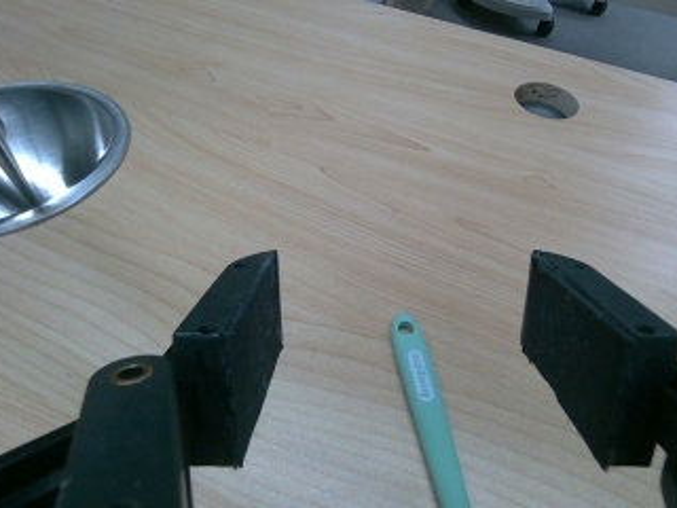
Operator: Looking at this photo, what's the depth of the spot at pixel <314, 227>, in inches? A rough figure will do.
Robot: Looks like 10 inches.
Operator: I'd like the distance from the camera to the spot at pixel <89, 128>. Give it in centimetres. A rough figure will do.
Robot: Roughly 30 centimetres.
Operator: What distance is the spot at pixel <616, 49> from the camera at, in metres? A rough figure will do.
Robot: That's 1.57 metres.
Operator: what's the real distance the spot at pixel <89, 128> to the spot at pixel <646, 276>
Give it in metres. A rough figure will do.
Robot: About 0.35 metres apart.
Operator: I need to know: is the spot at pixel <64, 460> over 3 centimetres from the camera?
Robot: Yes
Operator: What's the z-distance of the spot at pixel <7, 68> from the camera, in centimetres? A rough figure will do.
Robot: Looks like 35 centimetres.
